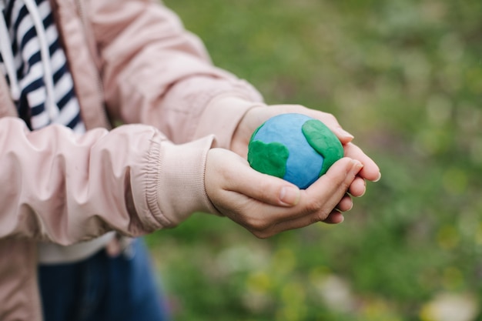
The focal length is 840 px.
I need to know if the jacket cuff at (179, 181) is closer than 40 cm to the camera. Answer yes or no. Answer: No
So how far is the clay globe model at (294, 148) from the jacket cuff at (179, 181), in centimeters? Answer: I get 10.0 cm.
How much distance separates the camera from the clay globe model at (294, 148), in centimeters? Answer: Its depth is about 69.0 cm.
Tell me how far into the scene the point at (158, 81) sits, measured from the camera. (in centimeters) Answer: That's 78.2 cm.
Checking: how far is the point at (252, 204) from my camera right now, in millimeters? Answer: Looks like 646 mm.
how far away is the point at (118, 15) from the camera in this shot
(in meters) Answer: I'd estimate 0.801 m.
